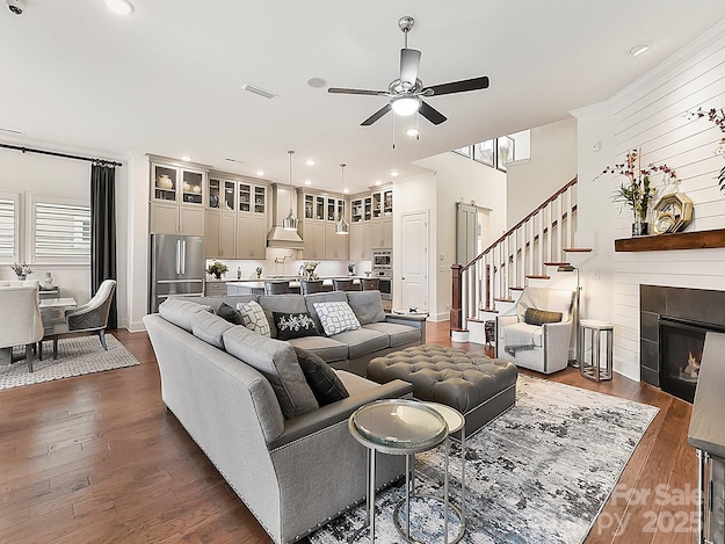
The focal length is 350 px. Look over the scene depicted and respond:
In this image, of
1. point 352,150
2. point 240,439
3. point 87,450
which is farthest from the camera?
point 352,150

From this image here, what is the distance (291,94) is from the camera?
3.85 m

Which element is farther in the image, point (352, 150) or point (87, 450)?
point (352, 150)

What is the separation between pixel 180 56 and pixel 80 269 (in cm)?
471

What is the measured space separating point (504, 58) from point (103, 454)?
4383 mm

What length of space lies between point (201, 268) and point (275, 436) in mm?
5847

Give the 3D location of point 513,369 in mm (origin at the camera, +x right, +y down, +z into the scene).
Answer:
(1217, 787, 2840)

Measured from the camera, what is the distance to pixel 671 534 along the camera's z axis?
1598mm

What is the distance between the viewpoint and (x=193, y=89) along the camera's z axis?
376 cm

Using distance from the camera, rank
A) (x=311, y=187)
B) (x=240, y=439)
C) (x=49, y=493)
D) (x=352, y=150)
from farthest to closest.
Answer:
(x=311, y=187) > (x=352, y=150) > (x=49, y=493) > (x=240, y=439)

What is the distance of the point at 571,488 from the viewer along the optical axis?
1910mm

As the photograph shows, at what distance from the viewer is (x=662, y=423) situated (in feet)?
8.87

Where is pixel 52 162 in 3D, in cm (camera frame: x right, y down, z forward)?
(-511, -180, 577)

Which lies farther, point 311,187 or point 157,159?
point 311,187

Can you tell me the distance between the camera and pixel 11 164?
5.41 meters

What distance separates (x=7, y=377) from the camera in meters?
3.65

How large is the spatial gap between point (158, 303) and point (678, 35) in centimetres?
734

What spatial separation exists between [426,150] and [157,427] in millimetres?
5214

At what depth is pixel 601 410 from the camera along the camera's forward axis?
297 centimetres

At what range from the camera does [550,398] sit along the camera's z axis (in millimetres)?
3223

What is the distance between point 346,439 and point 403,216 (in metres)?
6.64

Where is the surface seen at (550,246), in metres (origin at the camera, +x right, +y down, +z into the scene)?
(2.65, -0.36, 4.98)
